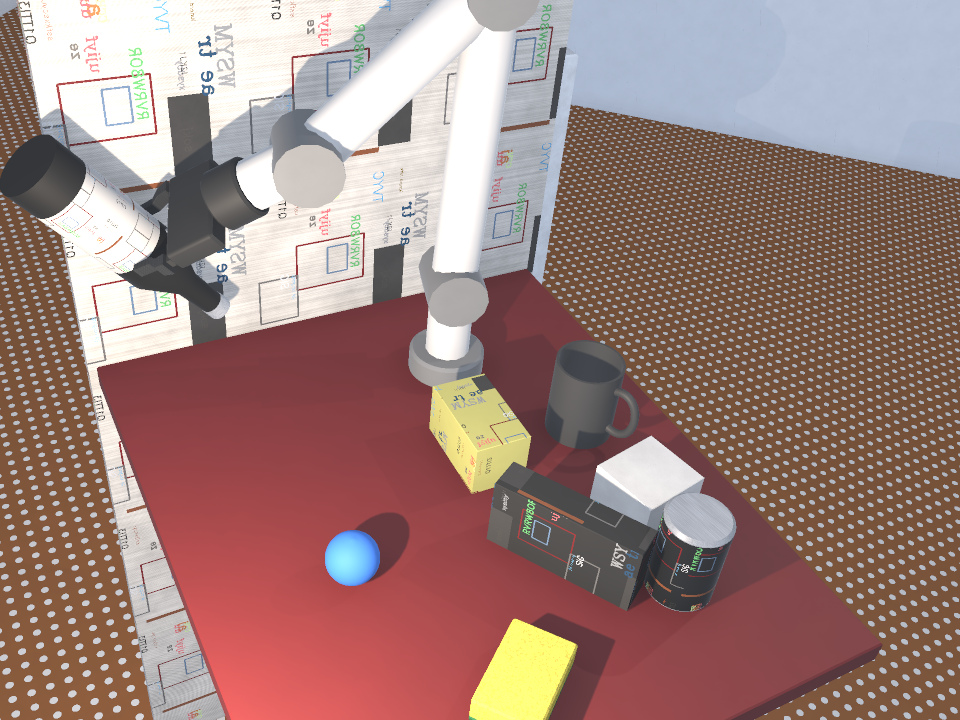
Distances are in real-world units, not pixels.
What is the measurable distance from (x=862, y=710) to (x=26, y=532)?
1.74 meters

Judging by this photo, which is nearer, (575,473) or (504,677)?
(504,677)

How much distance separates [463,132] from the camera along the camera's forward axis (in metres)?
1.12

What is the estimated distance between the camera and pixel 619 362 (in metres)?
1.24

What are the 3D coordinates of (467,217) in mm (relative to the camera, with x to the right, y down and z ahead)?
(-14, -164, 1181)

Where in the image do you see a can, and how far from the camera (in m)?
[689, 551], 1.018 m

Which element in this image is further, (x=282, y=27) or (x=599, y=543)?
(x=282, y=27)

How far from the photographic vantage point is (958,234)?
353.1 cm

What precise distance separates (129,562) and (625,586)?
0.82m

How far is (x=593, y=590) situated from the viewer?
1082 mm

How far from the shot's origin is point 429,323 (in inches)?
51.00

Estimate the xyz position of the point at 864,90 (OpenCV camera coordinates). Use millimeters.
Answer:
(1404, -984, 3750)

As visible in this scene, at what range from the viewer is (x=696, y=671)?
1.02 metres

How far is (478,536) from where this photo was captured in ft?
3.72

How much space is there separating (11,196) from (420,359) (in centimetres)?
51.1

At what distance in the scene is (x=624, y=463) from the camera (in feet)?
3.74

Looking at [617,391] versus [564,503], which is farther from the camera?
[617,391]

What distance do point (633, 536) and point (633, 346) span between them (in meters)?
1.86
